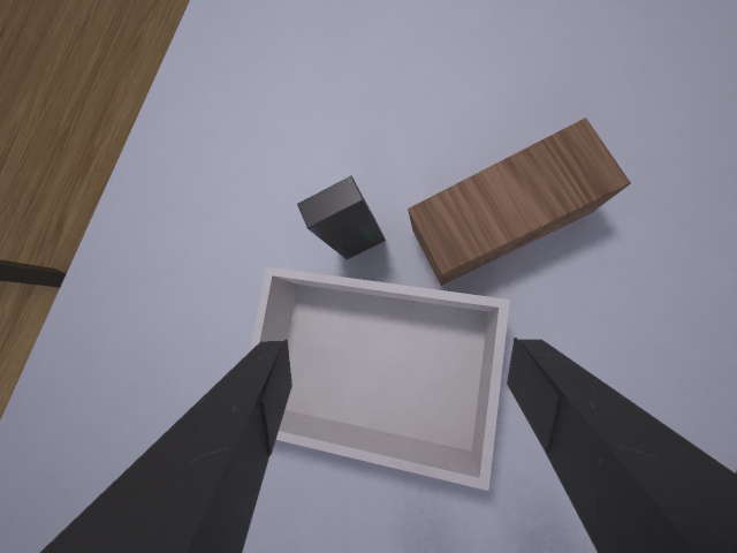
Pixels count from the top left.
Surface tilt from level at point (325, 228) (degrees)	90 deg
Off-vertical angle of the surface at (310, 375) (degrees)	90 deg
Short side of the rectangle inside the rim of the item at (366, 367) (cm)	15 centimeters
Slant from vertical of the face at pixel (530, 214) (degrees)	90 deg
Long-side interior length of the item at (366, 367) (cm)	23 centimeters
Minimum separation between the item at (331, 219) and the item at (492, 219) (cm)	3 centimeters
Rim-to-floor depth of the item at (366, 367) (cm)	7 centimeters
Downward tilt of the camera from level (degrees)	76 deg
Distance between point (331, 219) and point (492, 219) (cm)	15 centimeters
